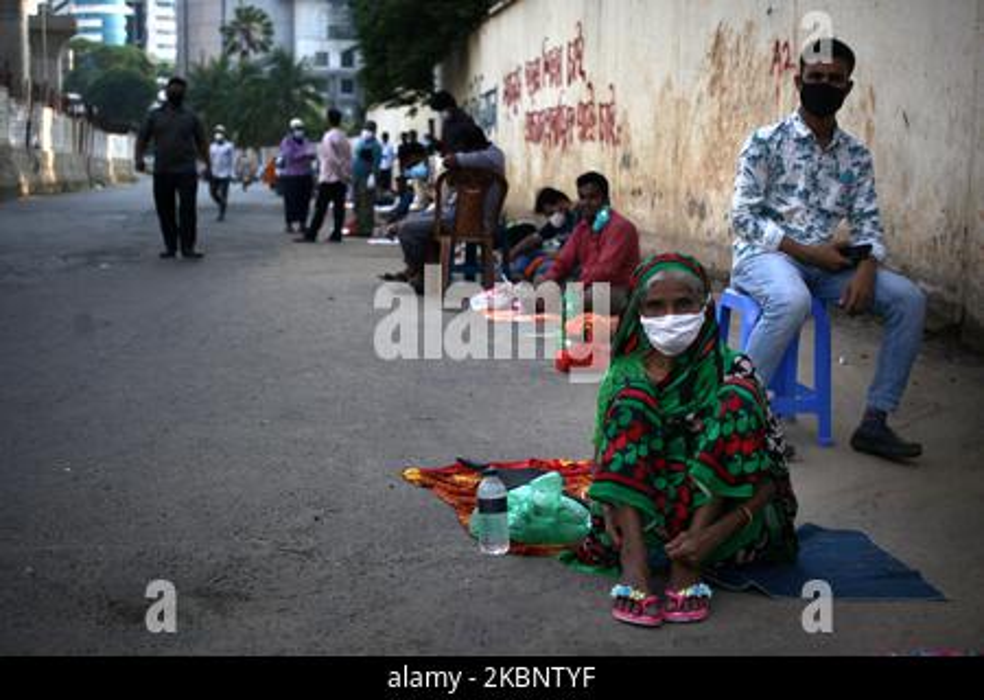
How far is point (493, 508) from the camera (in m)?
4.043
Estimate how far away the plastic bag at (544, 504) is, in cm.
413.3
